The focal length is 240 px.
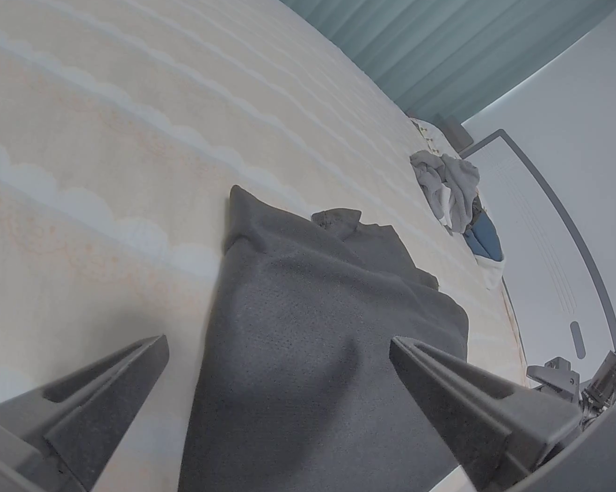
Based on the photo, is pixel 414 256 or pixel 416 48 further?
pixel 416 48

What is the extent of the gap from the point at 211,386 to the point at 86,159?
0.12 meters

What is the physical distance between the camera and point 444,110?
4.992 ft

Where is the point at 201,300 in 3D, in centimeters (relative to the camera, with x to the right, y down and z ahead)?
(-4.8, 2.6, 10.3)

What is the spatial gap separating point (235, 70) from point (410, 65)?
63.08 inches

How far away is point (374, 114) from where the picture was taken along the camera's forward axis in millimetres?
564

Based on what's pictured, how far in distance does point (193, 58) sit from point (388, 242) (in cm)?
25.6

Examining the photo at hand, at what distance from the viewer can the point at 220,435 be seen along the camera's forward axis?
0.08 m

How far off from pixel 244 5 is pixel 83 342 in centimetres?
60.8

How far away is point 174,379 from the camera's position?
8.0 cm

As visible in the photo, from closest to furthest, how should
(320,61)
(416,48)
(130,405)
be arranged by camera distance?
(130,405) < (320,61) < (416,48)

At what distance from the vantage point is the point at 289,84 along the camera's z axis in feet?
0.91

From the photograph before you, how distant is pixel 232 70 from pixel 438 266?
1.291ft

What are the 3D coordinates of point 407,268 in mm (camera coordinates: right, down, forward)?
(99, 23, 237)

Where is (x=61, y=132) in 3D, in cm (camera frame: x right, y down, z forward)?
(-12.1, -5.5, 7.6)

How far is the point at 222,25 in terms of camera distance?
0.771ft

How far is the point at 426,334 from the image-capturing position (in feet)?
0.69

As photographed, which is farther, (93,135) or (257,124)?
(257,124)

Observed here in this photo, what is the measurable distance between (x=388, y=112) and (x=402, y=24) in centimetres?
88.0

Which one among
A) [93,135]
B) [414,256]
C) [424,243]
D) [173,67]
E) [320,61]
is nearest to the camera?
[93,135]

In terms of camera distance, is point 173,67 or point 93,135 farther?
point 173,67

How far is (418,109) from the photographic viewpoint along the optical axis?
1.53 metres

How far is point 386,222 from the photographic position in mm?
287
